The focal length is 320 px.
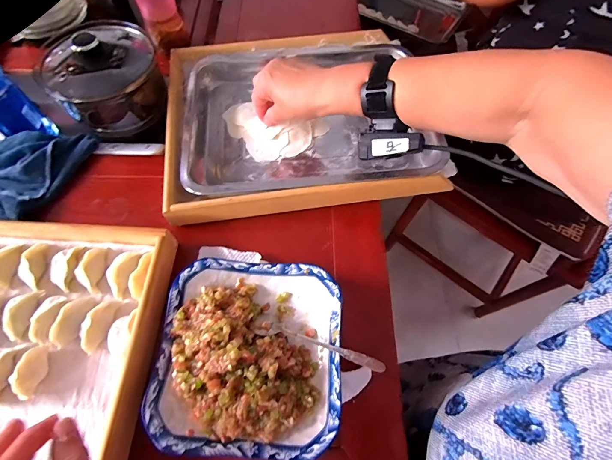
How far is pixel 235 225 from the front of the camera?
42.2cm

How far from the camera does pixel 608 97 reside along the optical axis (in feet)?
0.761

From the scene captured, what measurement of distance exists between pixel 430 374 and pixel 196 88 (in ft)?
1.749

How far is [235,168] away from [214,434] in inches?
12.59

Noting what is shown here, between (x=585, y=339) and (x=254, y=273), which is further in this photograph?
(x=254, y=273)

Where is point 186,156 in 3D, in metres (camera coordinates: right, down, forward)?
(-0.156, -0.096, 0.418)

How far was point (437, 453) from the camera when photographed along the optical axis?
25.7 centimetres

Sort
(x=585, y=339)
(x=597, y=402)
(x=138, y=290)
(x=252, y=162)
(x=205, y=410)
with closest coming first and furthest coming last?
(x=597, y=402) < (x=585, y=339) < (x=205, y=410) < (x=138, y=290) < (x=252, y=162)

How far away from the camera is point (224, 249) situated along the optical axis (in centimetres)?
39.7

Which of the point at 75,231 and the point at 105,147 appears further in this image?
the point at 105,147

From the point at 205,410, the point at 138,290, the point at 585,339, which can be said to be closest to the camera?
the point at 585,339

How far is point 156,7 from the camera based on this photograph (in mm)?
528

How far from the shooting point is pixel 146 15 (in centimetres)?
52.8

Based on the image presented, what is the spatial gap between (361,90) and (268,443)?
35.6cm

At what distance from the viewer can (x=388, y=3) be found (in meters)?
1.124

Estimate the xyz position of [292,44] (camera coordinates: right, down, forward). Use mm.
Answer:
(-23, -301, 528)

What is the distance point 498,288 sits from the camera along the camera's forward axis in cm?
96.1

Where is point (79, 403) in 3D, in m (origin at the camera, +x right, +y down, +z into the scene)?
(-0.232, 0.177, 0.326)

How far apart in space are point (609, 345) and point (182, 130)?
1.516 feet

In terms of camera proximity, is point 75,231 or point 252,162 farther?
point 252,162

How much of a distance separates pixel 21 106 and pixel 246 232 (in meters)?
0.375

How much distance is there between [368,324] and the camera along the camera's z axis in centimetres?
36.4

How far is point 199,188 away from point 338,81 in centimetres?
20.6
